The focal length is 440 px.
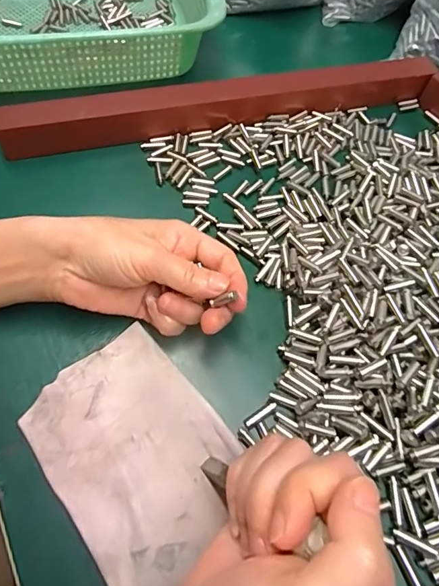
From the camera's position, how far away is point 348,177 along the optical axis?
366mm

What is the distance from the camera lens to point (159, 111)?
1.122 feet

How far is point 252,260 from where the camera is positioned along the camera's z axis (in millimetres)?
328

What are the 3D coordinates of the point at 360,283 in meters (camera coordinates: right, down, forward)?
(0.098, -0.011, 0.316)

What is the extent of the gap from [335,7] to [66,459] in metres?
0.503

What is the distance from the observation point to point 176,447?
0.283 metres

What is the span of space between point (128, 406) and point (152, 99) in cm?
22.5

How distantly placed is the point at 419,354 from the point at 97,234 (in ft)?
0.698

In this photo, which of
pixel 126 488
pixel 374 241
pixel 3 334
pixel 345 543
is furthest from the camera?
pixel 374 241

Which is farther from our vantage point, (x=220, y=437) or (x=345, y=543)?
(x=220, y=437)

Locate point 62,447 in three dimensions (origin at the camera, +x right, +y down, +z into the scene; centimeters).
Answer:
(-8.7, 7.7, 27.7)

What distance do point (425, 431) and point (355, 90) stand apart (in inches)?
10.99

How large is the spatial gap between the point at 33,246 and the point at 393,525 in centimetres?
24.7

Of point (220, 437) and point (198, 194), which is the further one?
point (198, 194)

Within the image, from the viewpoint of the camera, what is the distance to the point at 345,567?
0.173m

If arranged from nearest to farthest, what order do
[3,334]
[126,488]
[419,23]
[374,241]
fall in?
1. [126,488]
2. [3,334]
3. [374,241]
4. [419,23]

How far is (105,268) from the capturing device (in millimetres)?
257

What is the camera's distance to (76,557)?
0.264 m

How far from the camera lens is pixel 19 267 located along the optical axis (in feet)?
0.871

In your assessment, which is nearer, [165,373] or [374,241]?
[165,373]

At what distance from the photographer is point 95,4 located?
0.428 meters

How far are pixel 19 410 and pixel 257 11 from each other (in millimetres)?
447

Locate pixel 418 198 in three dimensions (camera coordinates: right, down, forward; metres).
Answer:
(0.158, -0.078, 0.344)
